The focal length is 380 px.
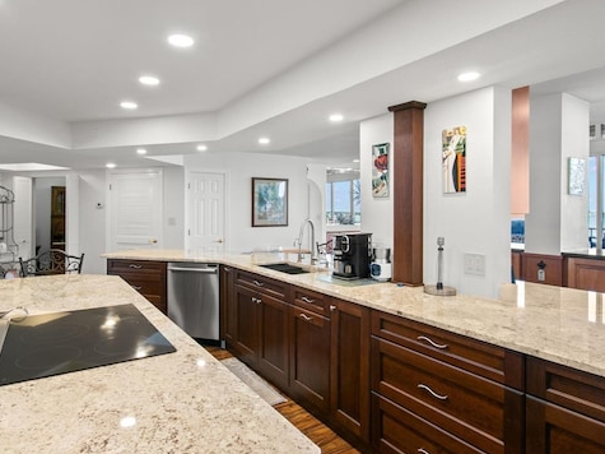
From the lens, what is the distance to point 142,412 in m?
0.94

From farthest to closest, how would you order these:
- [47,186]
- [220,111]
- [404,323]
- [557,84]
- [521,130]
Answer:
[47,186] → [220,111] → [557,84] → [521,130] → [404,323]

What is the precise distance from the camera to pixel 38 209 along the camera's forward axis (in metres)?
7.96

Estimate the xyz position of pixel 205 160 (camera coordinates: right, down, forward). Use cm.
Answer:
(-161, -111, 610)

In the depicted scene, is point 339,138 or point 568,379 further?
point 339,138

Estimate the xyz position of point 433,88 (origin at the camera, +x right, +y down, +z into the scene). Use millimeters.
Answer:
(794, -854, 2405)

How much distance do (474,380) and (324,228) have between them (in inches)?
242

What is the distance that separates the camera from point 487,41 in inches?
69.2

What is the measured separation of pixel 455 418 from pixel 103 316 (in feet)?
5.54

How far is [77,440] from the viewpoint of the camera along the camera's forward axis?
811mm

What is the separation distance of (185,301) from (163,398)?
10.1ft

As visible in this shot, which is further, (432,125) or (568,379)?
(432,125)

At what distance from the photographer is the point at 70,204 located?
6333 millimetres

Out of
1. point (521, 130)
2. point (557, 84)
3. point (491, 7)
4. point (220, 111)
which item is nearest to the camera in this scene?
point (491, 7)

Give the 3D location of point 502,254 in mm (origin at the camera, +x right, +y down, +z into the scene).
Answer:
(1212, 161, 2502)

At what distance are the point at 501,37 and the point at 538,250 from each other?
280 centimetres

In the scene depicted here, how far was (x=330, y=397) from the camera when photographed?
99.2 inches

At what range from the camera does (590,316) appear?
2066mm

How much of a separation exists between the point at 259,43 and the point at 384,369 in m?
2.08

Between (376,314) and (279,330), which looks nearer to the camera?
(376,314)

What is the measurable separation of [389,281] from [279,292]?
2.70 ft

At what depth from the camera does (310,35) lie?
226cm

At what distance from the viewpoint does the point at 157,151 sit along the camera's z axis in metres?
4.67
